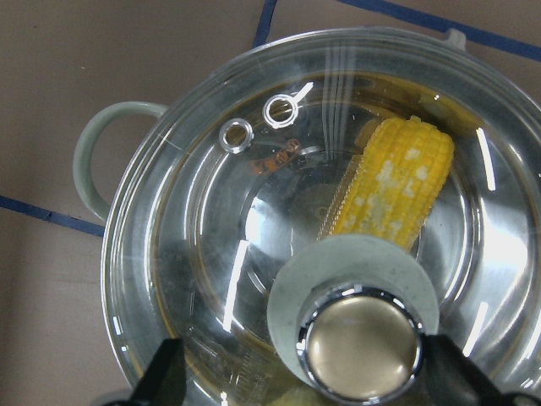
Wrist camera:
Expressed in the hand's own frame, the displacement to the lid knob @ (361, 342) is nineteen millimetres right, twelve millimetres up and twenty-three millimetres back.
